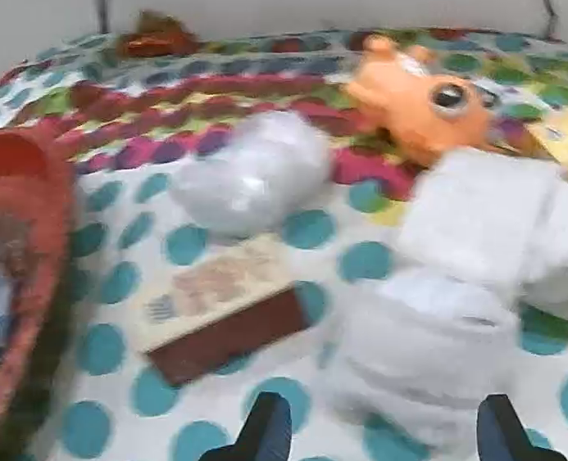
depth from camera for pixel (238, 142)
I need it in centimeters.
Around 22.7 centimeters

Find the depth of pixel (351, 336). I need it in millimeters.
Around 148 millimeters

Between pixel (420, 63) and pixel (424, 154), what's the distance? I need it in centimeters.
Around 6.1 centimeters

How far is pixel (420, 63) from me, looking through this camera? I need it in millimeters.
Around 243 millimeters

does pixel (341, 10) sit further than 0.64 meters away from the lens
No

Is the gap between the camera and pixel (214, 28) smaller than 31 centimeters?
No

